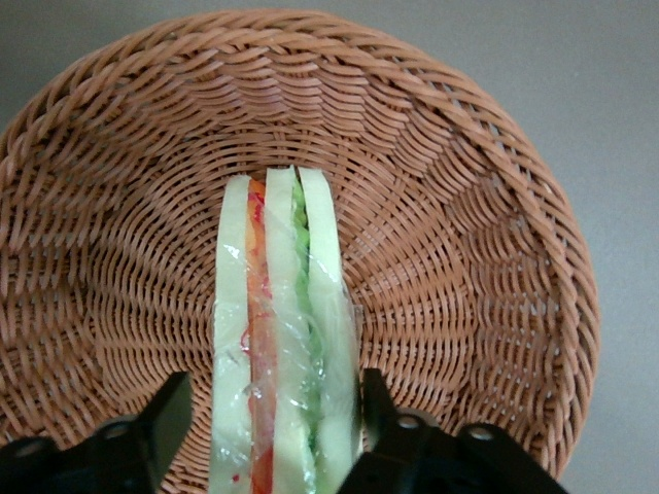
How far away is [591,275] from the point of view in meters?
0.16

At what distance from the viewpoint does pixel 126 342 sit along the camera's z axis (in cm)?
22.4

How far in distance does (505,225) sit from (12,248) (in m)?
0.23

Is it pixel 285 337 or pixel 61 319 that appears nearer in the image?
pixel 285 337

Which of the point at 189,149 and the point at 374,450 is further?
the point at 189,149

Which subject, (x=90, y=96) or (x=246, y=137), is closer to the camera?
(x=90, y=96)

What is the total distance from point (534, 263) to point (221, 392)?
5.42 inches

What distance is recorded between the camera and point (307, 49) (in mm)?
157

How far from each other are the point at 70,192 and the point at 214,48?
101 millimetres

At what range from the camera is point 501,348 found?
0.656 ft

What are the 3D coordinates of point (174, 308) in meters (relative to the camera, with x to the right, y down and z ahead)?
(-0.087, 0.031, 0.220)

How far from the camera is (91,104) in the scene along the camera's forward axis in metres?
0.17

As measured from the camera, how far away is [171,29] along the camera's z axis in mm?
153

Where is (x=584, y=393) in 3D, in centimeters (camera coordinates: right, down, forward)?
(10.9, 6.1, 17.1)

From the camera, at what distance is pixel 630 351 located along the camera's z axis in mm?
227

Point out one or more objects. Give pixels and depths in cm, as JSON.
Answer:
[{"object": "sandwich", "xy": [277, 300], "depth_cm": 14.6}, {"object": "basket", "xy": [464, 256], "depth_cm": 20.7}]

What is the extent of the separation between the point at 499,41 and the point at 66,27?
0.23 meters

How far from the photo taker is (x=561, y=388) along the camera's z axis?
172 millimetres
